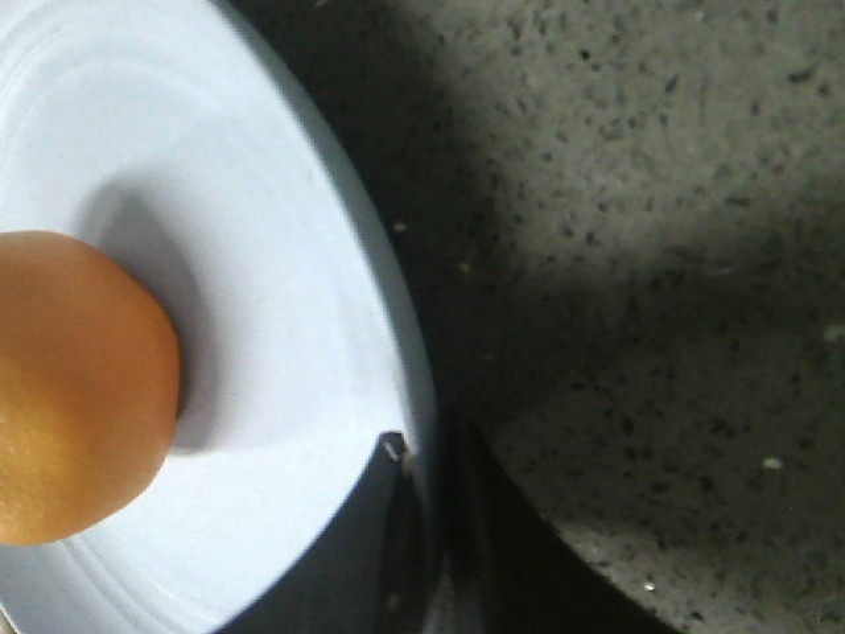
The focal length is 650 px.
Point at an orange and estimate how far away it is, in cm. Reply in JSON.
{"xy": [89, 349], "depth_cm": 14.2}
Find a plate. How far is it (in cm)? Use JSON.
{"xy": [165, 144], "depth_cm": 15.1}
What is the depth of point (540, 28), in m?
0.108
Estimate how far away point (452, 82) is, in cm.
11.9
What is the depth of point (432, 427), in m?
0.107
